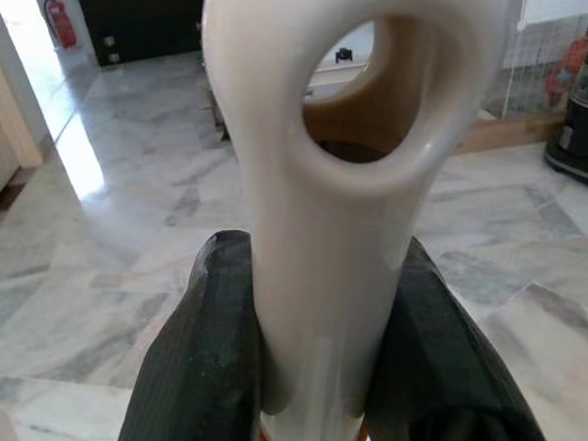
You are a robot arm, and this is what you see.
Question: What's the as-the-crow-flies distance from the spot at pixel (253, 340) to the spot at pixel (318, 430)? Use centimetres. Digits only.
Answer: 2.9

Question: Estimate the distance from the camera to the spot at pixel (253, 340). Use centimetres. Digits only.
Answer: 6.3

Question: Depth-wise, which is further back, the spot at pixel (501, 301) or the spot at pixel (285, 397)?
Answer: spot at pixel (501, 301)

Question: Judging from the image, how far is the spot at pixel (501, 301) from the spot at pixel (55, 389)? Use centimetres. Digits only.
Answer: 103.6

